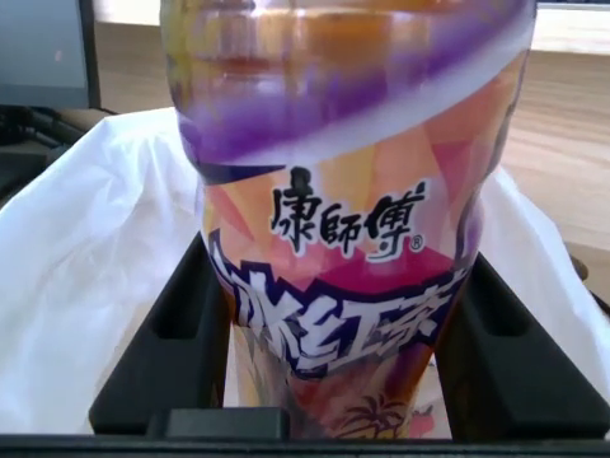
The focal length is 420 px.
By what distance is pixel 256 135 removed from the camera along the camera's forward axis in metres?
0.061

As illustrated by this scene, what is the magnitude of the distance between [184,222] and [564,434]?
0.573 ft

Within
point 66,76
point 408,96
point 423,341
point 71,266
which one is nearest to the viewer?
point 408,96

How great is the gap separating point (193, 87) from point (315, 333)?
0.048m

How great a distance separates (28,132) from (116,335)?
42.1 cm

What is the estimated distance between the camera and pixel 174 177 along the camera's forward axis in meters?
0.185

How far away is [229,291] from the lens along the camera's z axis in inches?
3.47

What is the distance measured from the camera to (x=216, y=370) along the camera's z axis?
8.2 cm

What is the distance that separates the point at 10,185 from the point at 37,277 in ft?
1.105

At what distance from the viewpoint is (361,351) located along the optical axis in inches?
3.28

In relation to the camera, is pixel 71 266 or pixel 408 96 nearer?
pixel 408 96

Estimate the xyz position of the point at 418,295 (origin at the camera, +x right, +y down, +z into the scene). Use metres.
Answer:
(0.021, 0.012, 0.078)

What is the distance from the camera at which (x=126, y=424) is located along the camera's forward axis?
0.064 metres

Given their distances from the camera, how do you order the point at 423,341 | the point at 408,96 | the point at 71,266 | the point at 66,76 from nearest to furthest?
the point at 408,96 < the point at 423,341 < the point at 71,266 < the point at 66,76

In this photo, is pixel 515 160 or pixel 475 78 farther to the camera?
pixel 515 160

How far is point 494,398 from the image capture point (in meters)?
0.071

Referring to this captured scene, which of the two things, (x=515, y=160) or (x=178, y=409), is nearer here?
(x=178, y=409)

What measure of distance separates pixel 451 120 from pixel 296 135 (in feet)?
0.072

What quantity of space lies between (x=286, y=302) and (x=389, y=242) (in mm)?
22

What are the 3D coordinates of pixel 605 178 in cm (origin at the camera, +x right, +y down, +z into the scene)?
(22.3, -3.7, 31.5)

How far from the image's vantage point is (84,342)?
181 mm

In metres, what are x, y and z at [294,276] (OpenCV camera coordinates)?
(-0.002, 0.008, 0.072)

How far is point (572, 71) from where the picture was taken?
286mm
